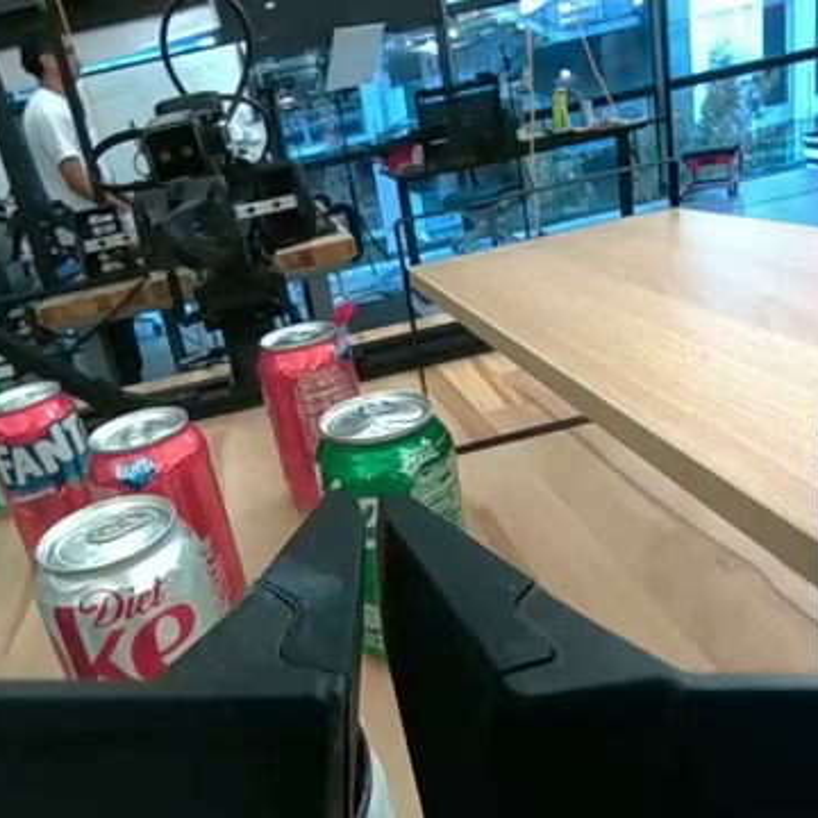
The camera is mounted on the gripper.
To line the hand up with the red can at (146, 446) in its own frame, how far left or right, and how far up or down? left 0.096 m; down 0.099 m
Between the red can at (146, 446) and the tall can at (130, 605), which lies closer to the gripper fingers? the tall can
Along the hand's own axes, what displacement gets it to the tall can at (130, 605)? left 0.076 m; down 0.107 m; forward 0.129 m
